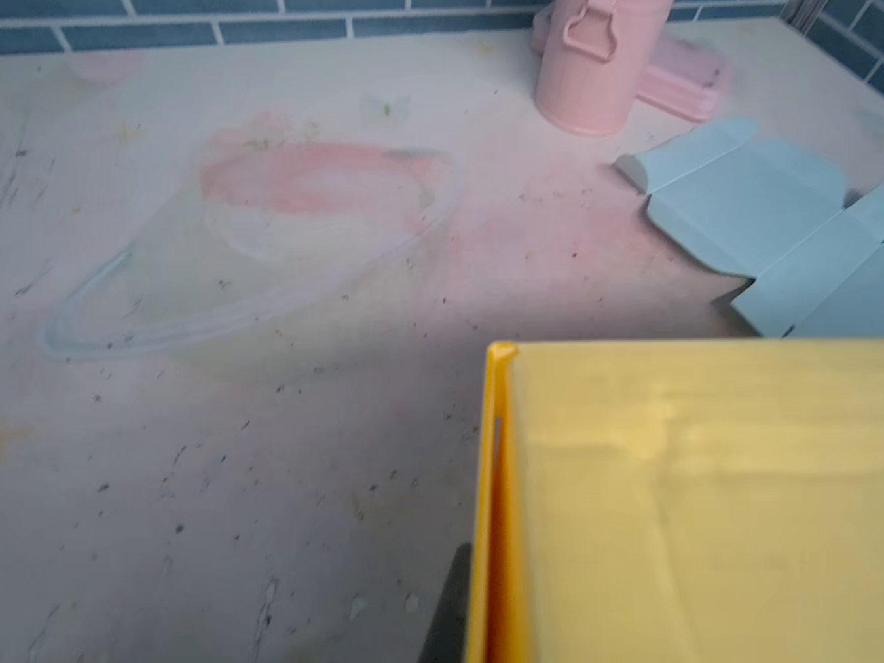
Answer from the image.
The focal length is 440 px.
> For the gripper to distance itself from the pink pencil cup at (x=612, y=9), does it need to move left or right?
left
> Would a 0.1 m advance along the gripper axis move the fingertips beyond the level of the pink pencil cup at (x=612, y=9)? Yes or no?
no
